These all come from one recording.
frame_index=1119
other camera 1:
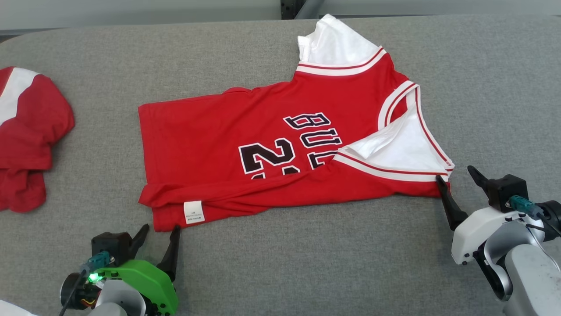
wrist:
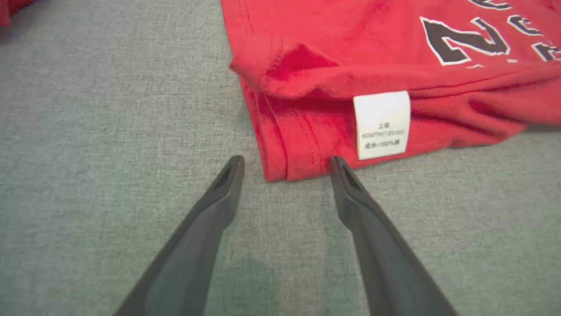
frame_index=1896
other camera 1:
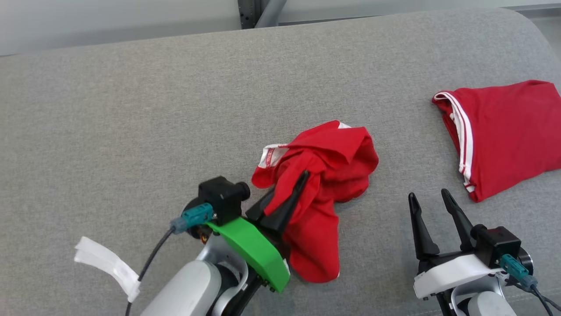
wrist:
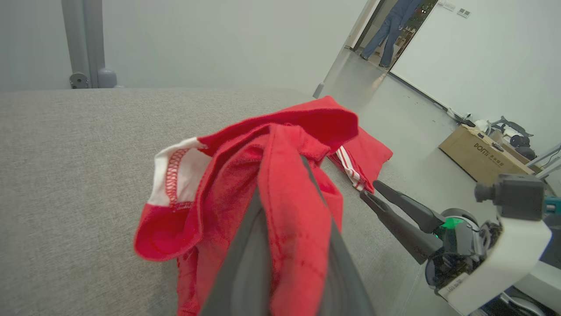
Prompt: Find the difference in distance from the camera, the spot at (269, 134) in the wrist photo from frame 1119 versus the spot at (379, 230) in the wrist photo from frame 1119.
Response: About 3.9 cm.

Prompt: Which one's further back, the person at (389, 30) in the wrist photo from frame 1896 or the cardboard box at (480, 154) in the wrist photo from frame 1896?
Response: The person.

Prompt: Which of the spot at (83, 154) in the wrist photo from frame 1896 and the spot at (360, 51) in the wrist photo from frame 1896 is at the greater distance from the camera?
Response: The spot at (360, 51) in the wrist photo from frame 1896.

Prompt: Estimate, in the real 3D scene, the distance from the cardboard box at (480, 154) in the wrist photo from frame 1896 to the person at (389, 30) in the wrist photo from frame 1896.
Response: About 308.8 cm.

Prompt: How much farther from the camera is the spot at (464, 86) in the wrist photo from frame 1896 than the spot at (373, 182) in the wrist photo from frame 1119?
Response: 299.2 cm.

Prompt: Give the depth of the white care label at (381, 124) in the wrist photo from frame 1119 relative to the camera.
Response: About 10.2 cm.

